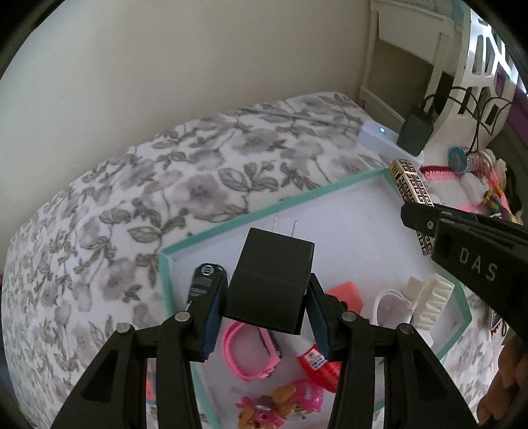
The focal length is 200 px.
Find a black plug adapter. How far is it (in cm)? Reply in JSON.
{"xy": [271, 283], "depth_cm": 9.6}
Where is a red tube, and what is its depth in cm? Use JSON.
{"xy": [316, 363], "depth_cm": 13.9}
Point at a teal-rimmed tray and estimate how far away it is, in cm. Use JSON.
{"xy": [211, 231], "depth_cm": 20.0}
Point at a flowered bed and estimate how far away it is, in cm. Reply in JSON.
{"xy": [164, 184], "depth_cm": 27.3}
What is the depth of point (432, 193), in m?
0.23
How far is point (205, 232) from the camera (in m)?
0.20
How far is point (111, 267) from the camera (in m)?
0.22
